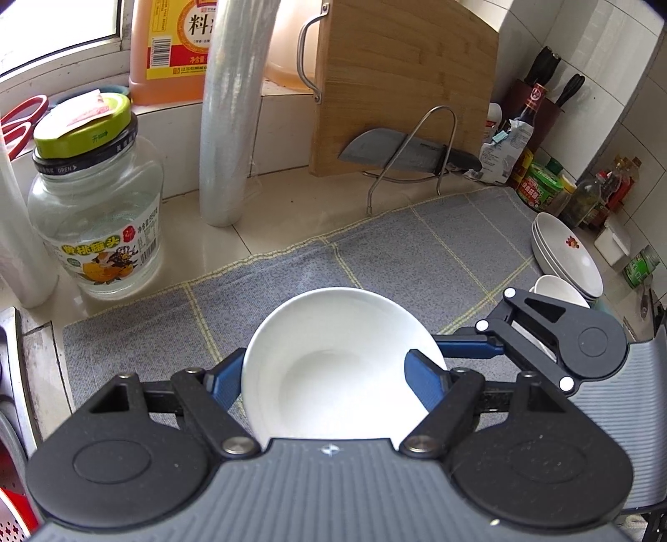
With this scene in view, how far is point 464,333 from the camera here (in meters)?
0.17

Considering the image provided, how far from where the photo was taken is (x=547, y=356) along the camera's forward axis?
0.408ft

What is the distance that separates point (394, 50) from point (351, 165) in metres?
0.14

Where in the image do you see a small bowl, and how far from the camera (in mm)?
(559, 288), 292 mm

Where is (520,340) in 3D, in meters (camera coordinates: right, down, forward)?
(0.100, 0.032, 0.139)

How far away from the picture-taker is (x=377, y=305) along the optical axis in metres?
0.17

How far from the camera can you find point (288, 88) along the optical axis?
31.2 cm

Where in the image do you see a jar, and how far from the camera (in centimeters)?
(96,217), 15.5 centimeters

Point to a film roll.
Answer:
[229,125]

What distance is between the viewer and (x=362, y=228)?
349 mm

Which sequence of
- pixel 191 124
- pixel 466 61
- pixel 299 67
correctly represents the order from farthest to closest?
pixel 466 61 → pixel 191 124 → pixel 299 67

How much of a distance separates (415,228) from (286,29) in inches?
11.56

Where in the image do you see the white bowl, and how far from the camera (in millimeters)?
(334, 355), 166 millimeters

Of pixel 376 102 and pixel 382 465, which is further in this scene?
pixel 376 102

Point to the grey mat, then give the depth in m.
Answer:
(396,250), 0.344 m

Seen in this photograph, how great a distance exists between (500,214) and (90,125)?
1.881ft

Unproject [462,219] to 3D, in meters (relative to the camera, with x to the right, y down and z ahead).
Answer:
(0.198, -0.091, 0.433)

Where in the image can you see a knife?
[392, 150]

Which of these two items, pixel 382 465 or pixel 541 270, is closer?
pixel 382 465

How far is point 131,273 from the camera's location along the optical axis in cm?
21.1

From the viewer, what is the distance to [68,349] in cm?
17.7

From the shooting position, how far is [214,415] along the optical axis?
7.0 cm

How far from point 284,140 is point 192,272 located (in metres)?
0.20
